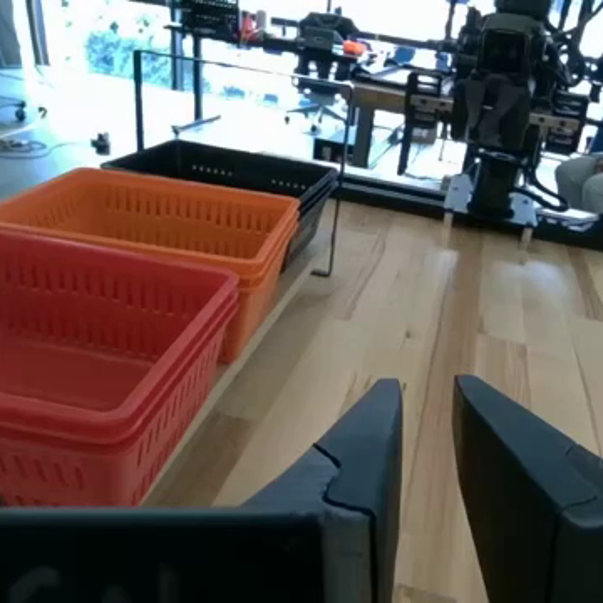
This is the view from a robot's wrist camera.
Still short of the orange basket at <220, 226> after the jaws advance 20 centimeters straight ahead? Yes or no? Yes.
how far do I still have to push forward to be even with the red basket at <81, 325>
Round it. Approx. 17 centimeters.
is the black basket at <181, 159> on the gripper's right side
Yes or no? No.
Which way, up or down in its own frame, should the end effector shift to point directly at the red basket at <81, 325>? Down.
